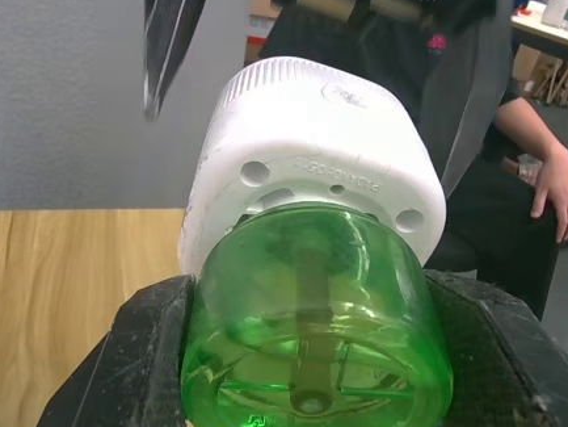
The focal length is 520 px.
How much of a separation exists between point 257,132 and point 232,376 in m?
0.042

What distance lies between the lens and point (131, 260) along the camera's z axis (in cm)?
45.8

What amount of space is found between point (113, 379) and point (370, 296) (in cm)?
3.8

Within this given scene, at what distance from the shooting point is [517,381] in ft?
0.205

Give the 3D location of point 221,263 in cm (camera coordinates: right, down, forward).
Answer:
(-1.1, 0.9, 8.9)

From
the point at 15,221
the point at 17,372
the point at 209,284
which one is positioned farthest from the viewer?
the point at 15,221

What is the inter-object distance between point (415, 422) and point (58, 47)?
68.7 centimetres

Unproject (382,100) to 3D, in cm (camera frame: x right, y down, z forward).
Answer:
(2.1, -2.4, 11.3)

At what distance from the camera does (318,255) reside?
8.3cm

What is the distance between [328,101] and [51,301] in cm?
36.9

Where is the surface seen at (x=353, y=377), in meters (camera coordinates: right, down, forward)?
(0.011, 0.025, 0.078)

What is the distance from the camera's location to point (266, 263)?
0.083 metres

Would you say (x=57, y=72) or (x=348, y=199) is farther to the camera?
(x=57, y=72)

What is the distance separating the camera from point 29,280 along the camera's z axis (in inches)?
16.60

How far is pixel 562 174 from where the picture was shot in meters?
0.940

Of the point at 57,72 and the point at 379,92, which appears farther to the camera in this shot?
the point at 57,72

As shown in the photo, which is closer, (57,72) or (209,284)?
(209,284)

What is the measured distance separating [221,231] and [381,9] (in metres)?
0.107

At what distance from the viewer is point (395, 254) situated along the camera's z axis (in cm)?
8.7

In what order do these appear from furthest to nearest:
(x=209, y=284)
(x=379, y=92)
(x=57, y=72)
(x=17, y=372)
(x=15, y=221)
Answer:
(x=57, y=72), (x=15, y=221), (x=17, y=372), (x=379, y=92), (x=209, y=284)

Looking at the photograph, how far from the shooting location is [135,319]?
0.248 ft

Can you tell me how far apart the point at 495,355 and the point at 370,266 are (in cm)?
2.3

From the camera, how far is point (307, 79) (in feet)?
0.363
